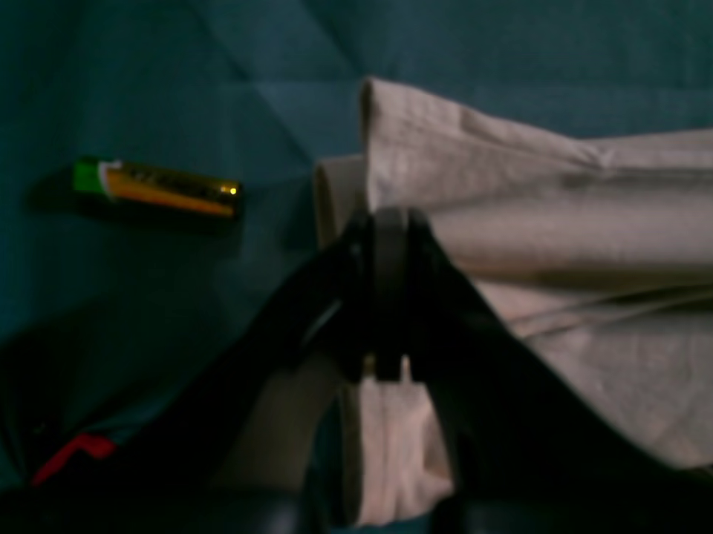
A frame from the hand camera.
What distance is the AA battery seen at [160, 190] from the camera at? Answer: 13.4 centimetres from the camera.
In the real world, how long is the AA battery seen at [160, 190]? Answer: I'd say 5.3 centimetres.
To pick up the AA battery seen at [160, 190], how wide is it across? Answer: It measures about 1.3 centimetres.
